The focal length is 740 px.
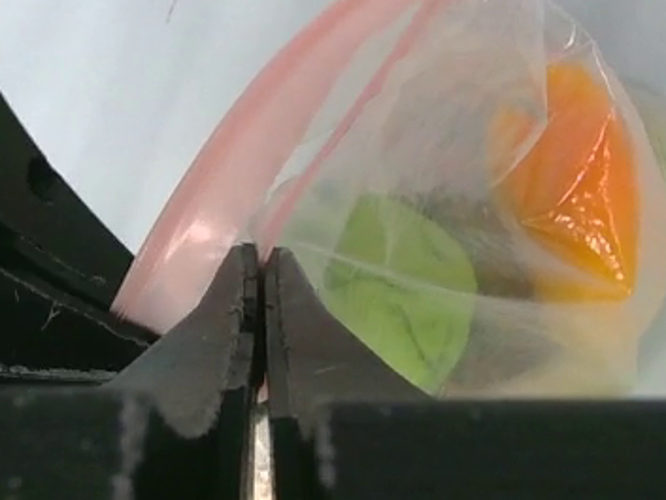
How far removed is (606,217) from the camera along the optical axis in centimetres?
33.7

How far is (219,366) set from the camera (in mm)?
89

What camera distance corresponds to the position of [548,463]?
35 mm

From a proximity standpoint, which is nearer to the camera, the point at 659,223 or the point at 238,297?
the point at 238,297

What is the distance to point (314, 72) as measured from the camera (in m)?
0.150

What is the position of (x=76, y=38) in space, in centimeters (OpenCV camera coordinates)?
(-20.5, -16.9, 56.2)

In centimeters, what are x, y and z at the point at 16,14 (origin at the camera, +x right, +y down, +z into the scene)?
(-27.2, -20.2, 59.7)

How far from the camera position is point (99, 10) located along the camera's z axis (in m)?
0.553

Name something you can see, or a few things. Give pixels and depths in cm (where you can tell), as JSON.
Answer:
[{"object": "orange", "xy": [574, 176], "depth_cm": 33.8}, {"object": "green ball", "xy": [402, 289]}]

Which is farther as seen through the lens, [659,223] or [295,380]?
[659,223]

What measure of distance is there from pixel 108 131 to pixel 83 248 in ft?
1.381

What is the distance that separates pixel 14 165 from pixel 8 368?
0.120ft

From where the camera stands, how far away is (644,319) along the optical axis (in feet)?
1.180

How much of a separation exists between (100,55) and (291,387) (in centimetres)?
52.3

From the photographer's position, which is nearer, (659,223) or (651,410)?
(651,410)

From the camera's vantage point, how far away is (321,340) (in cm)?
9.8

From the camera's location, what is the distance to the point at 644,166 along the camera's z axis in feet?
1.119

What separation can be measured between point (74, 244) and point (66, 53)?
47.9 cm
